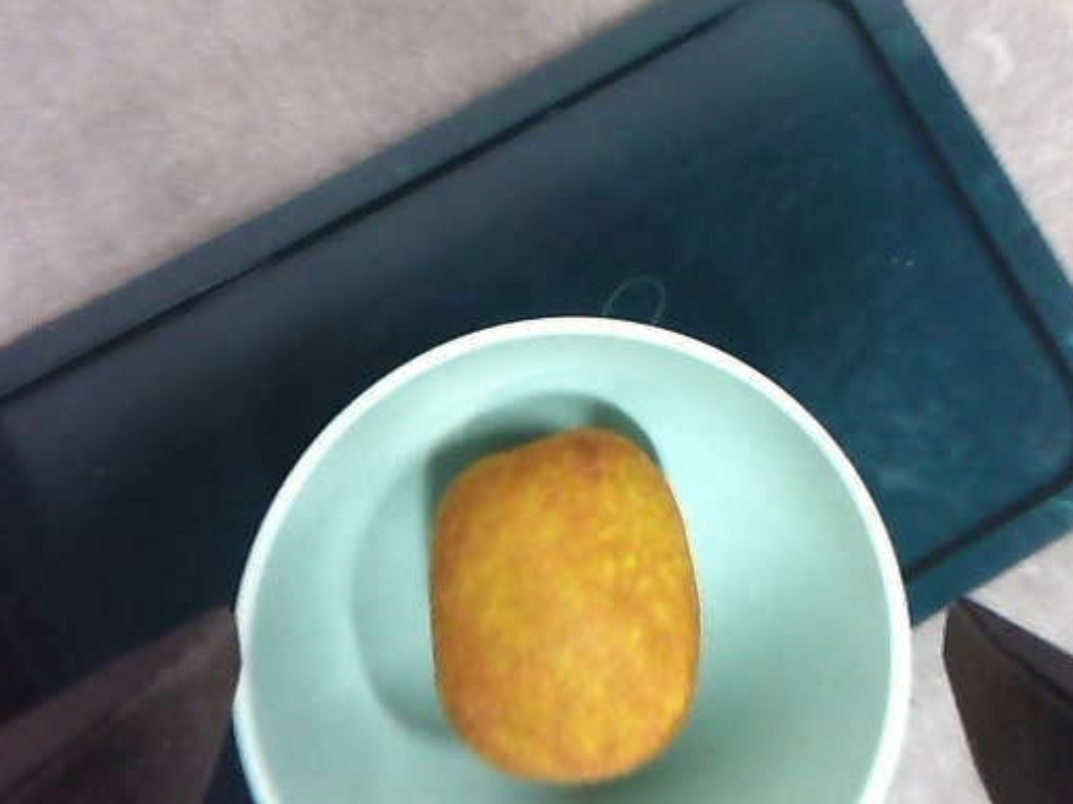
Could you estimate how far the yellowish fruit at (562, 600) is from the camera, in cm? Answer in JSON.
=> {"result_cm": 18.8}
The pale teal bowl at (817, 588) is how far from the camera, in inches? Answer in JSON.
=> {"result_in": 7.7}
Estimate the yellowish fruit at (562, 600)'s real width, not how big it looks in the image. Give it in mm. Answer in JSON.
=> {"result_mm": 56}
